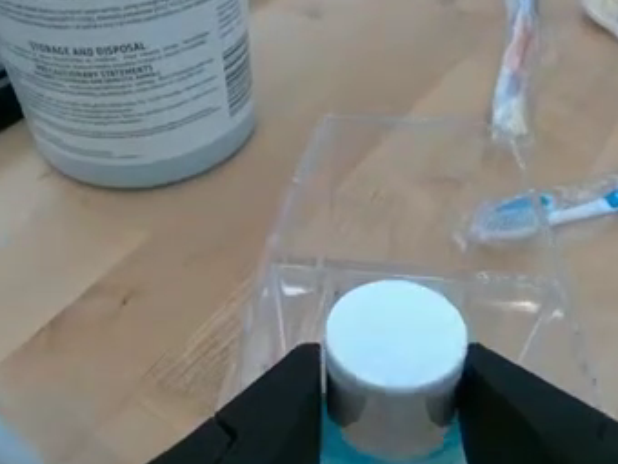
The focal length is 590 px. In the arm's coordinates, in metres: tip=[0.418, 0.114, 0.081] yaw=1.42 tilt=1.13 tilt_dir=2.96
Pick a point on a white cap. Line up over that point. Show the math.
White cap: pixel (397, 333)
Where the gripper would land: (386, 363)
Offset right in the picture ≈ 0.000 m
Offset up in the picture ≈ -0.005 m, after correcting for the viewing angle (in raw pixels, the point is above the landing spot)
Picture right, in the arm's axes = (cos(yaw), sin(yaw)) = (cos(1.42), sin(1.42)) = (0.150, 0.989)
Picture up, in the arm's axes = (-sin(yaw), cos(yaw)) = (-0.989, 0.150)
Move = offset right × picture right + offset up × picture up = 0.000 × (0.150, 0.989) + (-0.005) × (-0.989, 0.150) = (0.005, -0.001) m
Target = tip + move = (0.418, 0.114) + (0.005, -0.001) = (0.423, 0.113) m
Distance to move = √(0.005² + (-0.001)²) = 0.005 m
Already lined up (within 0.02 m)? 0.005 < 0.02, so yes
